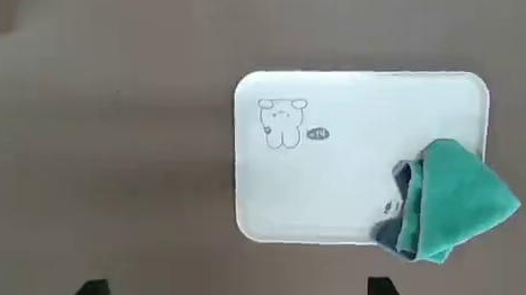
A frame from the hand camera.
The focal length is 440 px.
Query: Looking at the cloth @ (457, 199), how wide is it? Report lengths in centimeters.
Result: 11.2 centimeters.
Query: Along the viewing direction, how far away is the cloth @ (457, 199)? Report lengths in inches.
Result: 20.1 inches.
